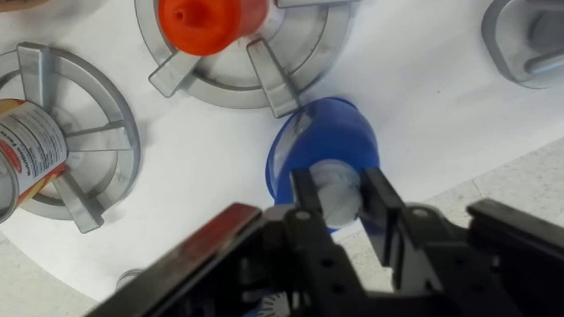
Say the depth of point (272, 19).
Around 25.6 cm.
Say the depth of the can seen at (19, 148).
Around 23.9 cm.
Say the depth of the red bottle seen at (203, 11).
Around 17.0 cm.
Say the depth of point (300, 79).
Around 26.7 cm.
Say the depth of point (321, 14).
Around 25.7 cm.
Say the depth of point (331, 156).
Around 19.5 cm.
